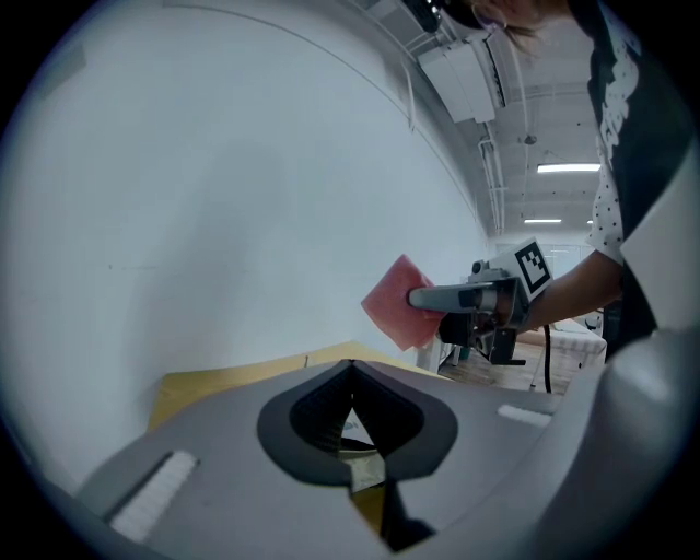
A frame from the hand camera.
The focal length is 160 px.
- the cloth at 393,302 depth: 21 centimeters
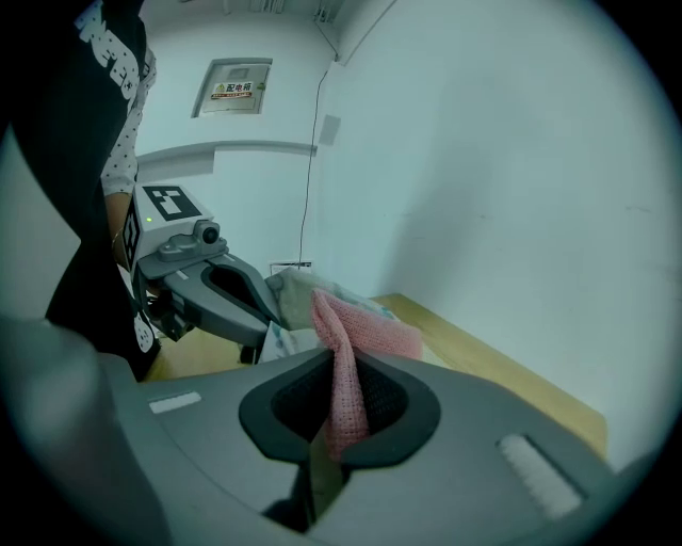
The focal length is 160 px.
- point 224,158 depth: 74 centimeters
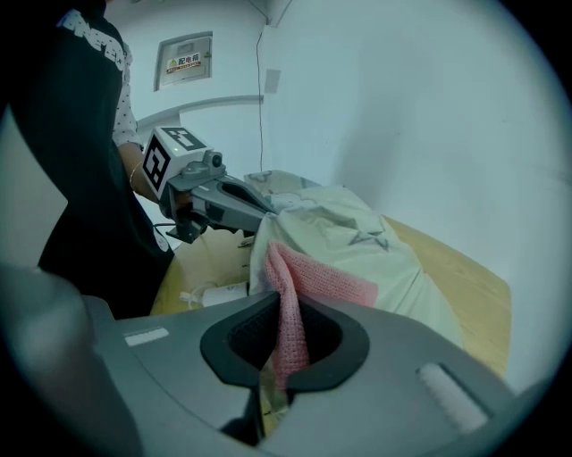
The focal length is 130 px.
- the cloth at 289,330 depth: 8 centimeters
